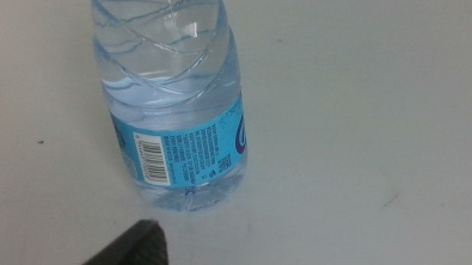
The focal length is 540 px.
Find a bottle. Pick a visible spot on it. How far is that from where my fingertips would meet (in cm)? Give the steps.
Where the fingertips would meet: at (323, 260), depth ≈ 11.9 cm
Bottle: at (163, 39), depth ≈ 22.5 cm
Forward = object depth - fingertip depth = 22.5 - 11.9 = 10.6 cm
Right of the fingertips ≈ -6.0 cm
Down from the fingertips ≈ -6.3 cm
Total distance = sqrt(forward^2 + right^2 + down^2) = sqrt(10.6^2 + (-6.0)^2 + (-6.3)^2) = 13.7 cm
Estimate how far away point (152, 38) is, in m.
0.224
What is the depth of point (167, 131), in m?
0.246
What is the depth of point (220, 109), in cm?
25.5
